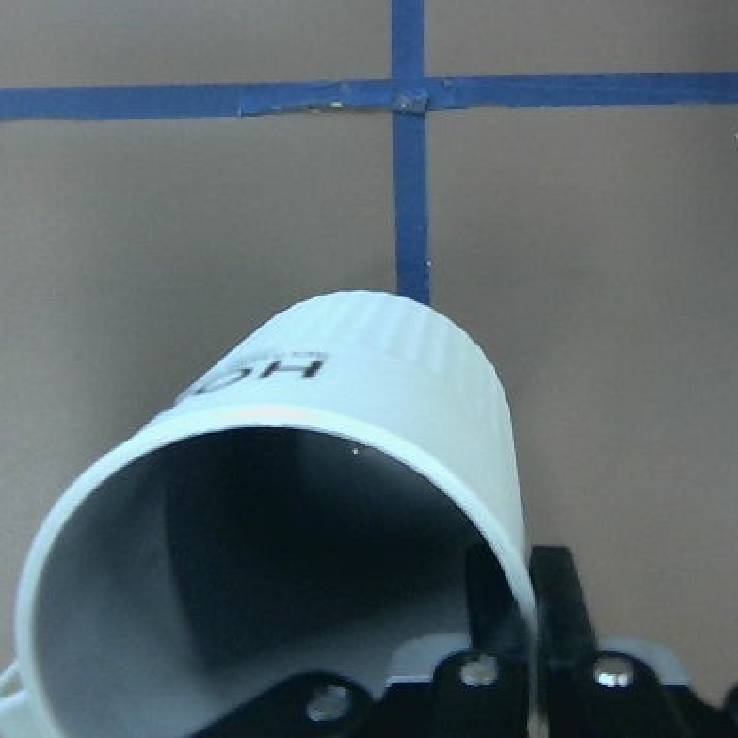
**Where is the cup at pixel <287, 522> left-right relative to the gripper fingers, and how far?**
Left: 55 mm

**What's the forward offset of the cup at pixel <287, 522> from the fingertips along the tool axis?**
Around 66 mm

